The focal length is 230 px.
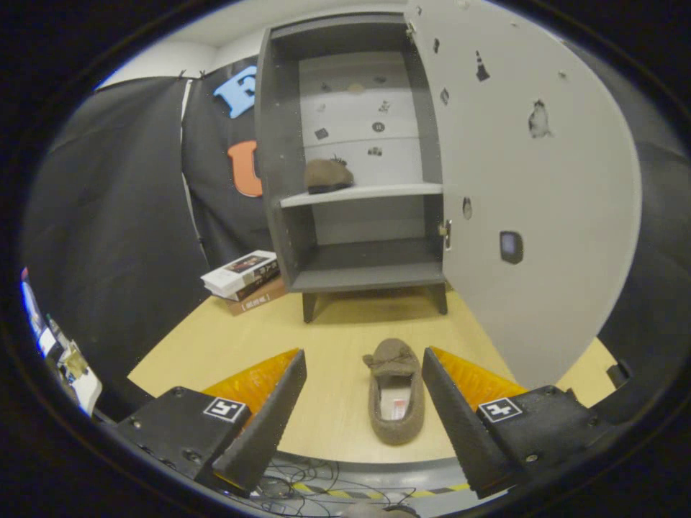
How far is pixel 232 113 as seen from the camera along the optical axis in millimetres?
770

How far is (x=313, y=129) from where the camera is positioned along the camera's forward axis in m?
0.604

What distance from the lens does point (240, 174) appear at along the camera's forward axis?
87.1 cm

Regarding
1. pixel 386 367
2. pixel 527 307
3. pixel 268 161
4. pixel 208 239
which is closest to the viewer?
pixel 527 307

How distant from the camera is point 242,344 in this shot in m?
0.490

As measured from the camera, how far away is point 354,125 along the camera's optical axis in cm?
59.0

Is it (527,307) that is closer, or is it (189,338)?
(527,307)

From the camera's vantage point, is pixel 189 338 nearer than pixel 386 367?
No

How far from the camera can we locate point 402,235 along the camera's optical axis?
28.66 inches

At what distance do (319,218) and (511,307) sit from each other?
2.053 feet

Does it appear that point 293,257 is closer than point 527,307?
No

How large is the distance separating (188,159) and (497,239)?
1251 millimetres

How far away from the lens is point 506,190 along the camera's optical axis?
0.199 metres

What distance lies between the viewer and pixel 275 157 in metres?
0.441

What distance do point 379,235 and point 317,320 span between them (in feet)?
1.187

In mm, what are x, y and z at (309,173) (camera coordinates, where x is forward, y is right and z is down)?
(449, -78, -205)

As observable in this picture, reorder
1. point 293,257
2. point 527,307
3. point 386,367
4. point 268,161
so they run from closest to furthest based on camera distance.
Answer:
1. point 527,307
2. point 386,367
3. point 268,161
4. point 293,257

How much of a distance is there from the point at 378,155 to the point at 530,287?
0.599 metres

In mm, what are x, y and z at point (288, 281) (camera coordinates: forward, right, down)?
(500, -125, 57)

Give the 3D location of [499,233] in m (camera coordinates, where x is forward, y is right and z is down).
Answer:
(0.232, 0.183, -0.036)

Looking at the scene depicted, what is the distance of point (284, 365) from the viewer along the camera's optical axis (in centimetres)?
11.9

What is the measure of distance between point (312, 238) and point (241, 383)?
0.638m

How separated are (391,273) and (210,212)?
90.9 centimetres
